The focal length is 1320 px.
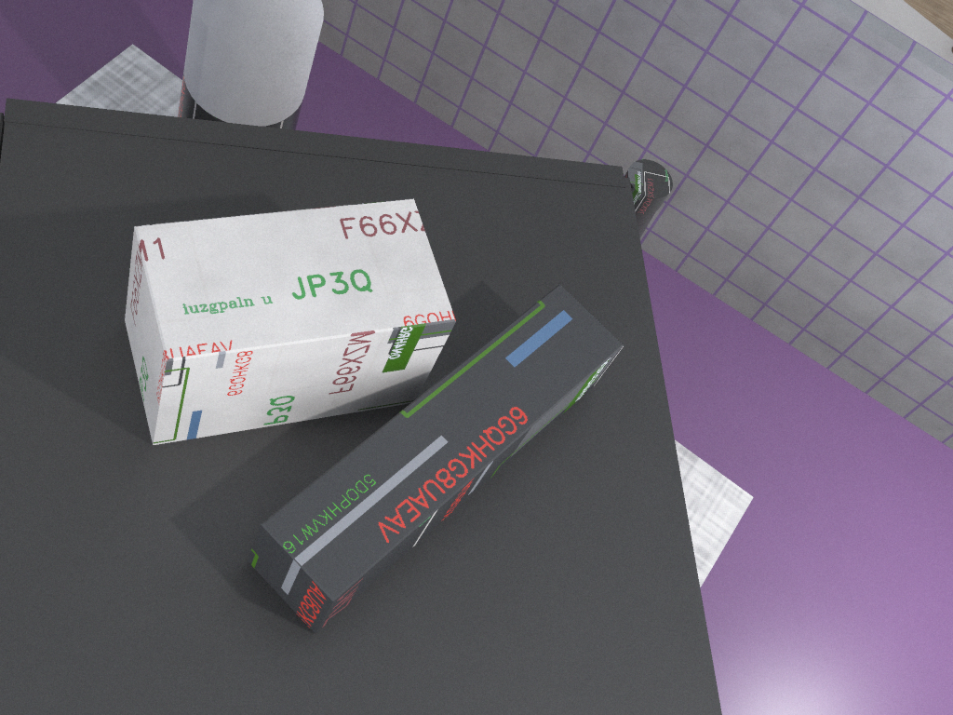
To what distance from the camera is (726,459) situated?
1.106 meters

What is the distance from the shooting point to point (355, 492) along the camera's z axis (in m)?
0.538

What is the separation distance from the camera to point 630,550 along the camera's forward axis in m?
0.608

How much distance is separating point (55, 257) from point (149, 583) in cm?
16.2

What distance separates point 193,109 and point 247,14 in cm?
11.1

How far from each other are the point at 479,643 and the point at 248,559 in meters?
0.105

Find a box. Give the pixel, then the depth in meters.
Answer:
(430, 458), 0.555 meters

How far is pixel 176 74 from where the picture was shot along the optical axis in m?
1.144

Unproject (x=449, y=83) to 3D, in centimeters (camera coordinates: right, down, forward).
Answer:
(-2.8, -28.6, 137.4)

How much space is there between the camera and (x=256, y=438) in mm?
583

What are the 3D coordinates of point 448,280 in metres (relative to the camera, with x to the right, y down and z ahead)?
(-0.014, -0.038, 0.654)

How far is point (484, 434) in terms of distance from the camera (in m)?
0.568

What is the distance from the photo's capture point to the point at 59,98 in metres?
1.099

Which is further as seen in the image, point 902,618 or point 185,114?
point 902,618

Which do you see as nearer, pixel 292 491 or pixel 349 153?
pixel 292 491

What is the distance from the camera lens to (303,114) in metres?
1.162

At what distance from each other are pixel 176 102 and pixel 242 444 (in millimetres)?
624

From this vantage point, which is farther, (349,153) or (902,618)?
(902,618)
